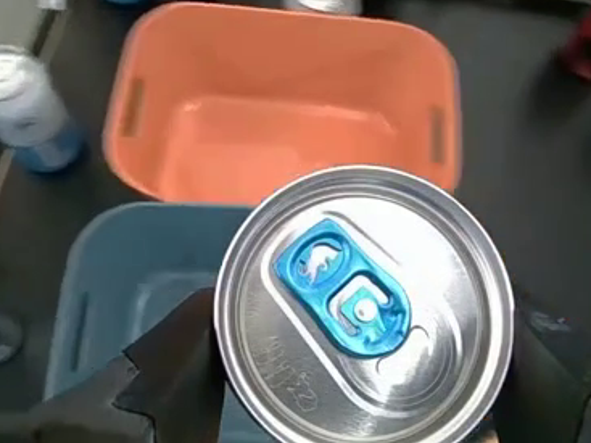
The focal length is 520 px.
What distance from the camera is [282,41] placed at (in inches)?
19.39

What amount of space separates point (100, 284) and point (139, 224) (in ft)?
0.189

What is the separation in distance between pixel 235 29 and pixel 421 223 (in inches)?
17.14

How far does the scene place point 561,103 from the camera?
59.7 centimetres

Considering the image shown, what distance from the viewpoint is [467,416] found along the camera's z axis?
0.281 ft

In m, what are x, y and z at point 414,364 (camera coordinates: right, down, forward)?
(0.021, 0.025, 0.092)

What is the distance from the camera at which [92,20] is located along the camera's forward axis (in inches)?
23.68

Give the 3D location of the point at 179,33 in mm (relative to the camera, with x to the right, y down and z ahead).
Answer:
(-109, -176, 483)

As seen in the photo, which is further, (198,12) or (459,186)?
(459,186)

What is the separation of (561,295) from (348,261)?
49.1cm

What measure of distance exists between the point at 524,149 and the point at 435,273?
1.748ft

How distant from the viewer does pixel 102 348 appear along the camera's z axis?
1.394 ft

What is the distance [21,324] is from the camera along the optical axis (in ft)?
1.530

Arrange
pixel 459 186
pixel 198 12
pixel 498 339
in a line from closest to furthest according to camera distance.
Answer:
pixel 498 339 → pixel 198 12 → pixel 459 186

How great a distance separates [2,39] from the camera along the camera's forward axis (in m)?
1.529

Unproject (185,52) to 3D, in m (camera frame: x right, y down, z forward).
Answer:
(-0.107, -0.164, 0.502)

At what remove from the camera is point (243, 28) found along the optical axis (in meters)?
0.484

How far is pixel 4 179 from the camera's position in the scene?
520mm

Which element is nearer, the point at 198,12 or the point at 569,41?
the point at 198,12

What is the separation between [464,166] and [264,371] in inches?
20.01

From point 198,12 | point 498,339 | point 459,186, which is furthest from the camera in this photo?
point 459,186

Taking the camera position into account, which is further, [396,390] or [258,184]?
[258,184]

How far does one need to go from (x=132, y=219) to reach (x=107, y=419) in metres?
0.362
